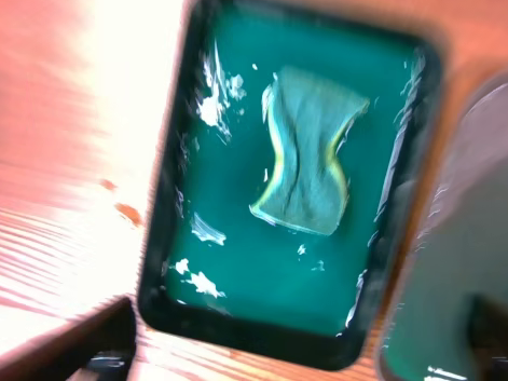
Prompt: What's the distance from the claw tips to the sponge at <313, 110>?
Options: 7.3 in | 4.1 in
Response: 7.3 in

